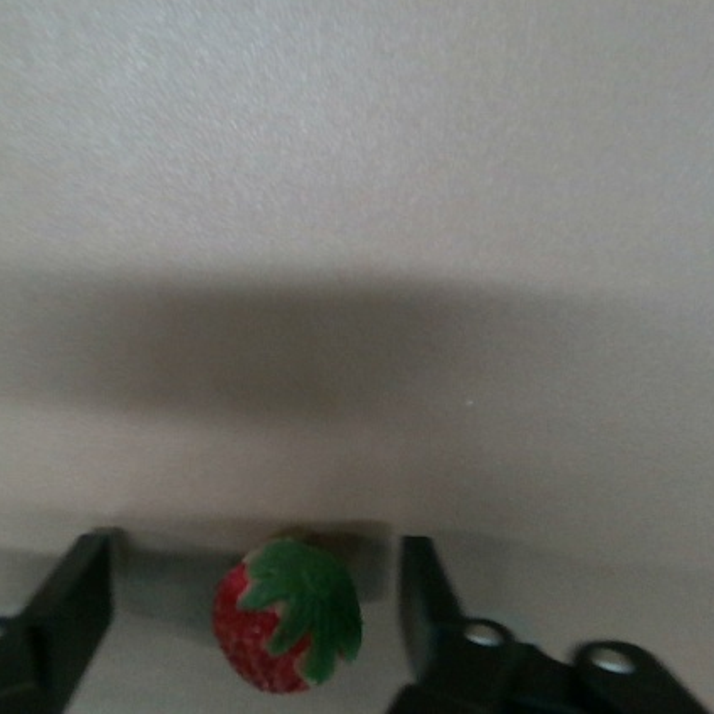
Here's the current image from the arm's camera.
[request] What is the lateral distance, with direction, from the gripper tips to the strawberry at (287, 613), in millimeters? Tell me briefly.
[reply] About 9 millimetres right.
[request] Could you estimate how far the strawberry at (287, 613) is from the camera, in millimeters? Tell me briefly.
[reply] Its depth is about 130 millimetres.
